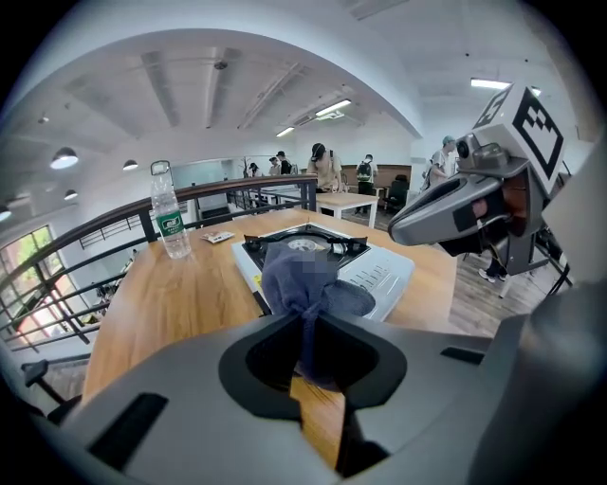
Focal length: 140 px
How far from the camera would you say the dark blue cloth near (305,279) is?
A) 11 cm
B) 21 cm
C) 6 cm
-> A
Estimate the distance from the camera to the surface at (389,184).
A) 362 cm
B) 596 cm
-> A
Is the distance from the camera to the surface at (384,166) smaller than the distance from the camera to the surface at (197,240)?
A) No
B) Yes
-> A
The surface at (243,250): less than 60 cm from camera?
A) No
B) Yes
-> B
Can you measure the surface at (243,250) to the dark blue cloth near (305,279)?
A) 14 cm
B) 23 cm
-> B
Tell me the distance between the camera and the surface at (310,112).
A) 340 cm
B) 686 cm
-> A
